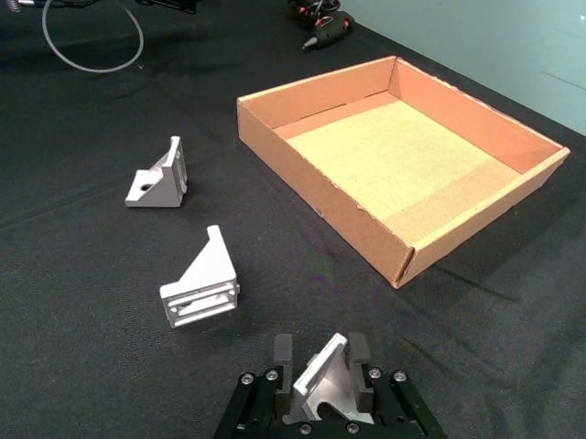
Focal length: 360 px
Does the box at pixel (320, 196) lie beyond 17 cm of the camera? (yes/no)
yes

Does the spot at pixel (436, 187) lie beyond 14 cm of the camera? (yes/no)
yes

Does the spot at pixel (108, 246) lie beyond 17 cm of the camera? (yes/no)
yes

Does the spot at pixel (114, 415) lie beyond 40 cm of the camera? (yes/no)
no

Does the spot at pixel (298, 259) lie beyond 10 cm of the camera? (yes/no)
yes

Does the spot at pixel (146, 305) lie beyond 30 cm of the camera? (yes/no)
no

